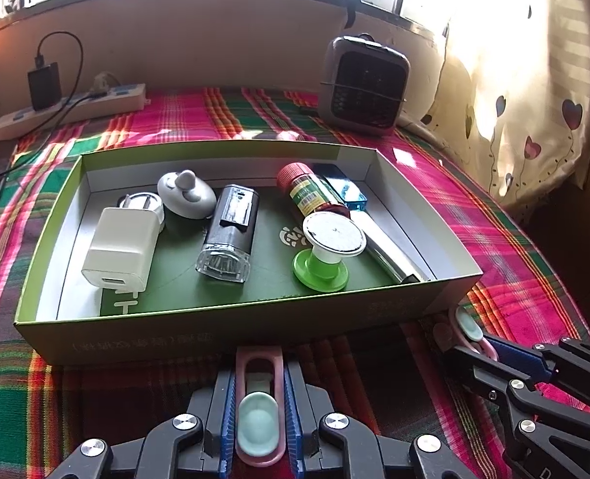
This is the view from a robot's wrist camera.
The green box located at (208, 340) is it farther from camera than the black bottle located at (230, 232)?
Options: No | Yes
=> No
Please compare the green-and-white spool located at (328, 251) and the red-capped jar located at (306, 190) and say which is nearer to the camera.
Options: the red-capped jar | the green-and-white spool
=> the green-and-white spool
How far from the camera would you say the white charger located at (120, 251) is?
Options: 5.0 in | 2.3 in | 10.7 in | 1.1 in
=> 5.0 in
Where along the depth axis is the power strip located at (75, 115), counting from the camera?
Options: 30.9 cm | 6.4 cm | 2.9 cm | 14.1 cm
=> 30.9 cm
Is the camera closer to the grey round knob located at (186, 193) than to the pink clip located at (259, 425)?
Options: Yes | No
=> No
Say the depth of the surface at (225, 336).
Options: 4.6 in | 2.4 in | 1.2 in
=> 4.6 in
